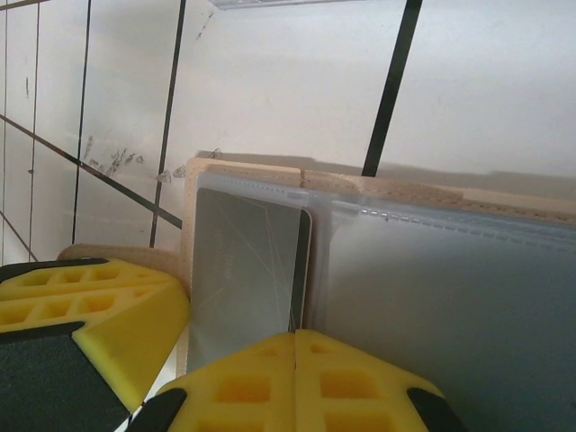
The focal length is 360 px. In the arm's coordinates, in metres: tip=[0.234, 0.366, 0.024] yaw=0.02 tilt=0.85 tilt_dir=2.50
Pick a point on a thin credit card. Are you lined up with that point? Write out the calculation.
Thin credit card: at (250, 242)
Going straight down, the gripper lands at: (323, 339)
Error right in the picture ≈ -0.020 m
Error up in the picture ≈ 0.027 m
Picture right, in the arm's axes = (cos(yaw), sin(yaw)) = (cos(0.02), sin(0.02)) = (1.000, 0.020)
Picture up, in the arm's axes = (-sin(yaw), cos(yaw)) = (-0.020, 1.000)
Move = error right × picture right + error up × picture up = -0.020 × (1.000, 0.020) + 0.027 × (-0.020, 1.000) = (-0.021, 0.027) m
Goal = tip + move = (0.234, 0.366) + (-0.021, 0.027) = (0.213, 0.393) m
Length of the move = √((-0.021)² + 0.027²) = 0.034 m
Lined up (within 0.02 m)? 0.034 ≥ 0.02, so no
